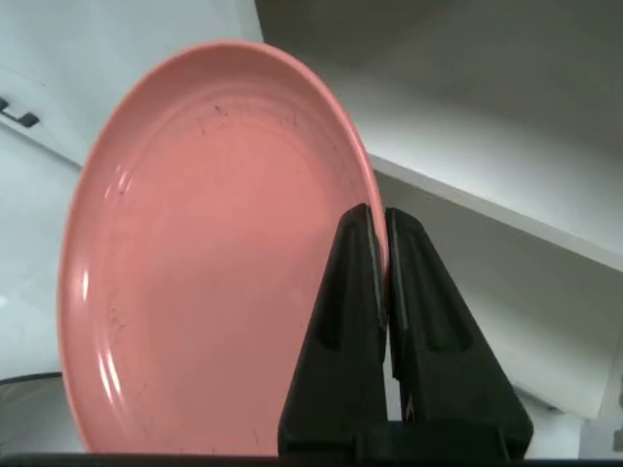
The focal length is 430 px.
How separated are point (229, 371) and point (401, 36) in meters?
0.387

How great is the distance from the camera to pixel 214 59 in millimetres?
164

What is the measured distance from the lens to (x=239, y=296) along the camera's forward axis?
0.174 metres

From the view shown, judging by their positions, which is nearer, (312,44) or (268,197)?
(268,197)

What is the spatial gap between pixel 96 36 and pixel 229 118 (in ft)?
0.836

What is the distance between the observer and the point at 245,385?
0.547ft

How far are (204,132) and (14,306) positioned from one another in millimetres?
804

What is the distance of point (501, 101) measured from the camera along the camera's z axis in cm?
35.9

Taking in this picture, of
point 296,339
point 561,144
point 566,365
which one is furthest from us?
point 566,365

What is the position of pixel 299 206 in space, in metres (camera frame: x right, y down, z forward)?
(-0.004, -0.010, 0.159)

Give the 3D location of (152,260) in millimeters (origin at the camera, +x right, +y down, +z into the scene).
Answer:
(-73, 12, 205)

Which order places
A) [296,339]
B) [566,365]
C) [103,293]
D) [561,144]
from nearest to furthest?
[296,339]
[103,293]
[561,144]
[566,365]

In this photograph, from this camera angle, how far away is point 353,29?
445 millimetres

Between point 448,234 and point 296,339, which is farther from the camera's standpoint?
point 448,234

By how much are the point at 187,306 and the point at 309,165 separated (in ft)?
0.280

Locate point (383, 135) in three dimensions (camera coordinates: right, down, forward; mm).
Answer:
(61, -81, 350)

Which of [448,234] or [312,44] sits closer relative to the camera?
[312,44]

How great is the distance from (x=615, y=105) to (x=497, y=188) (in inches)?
5.78

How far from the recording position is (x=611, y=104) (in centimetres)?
33.9

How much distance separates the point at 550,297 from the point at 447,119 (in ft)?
1.044

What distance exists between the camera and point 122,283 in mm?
214

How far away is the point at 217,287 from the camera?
18.2cm

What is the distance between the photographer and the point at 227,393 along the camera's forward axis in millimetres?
172
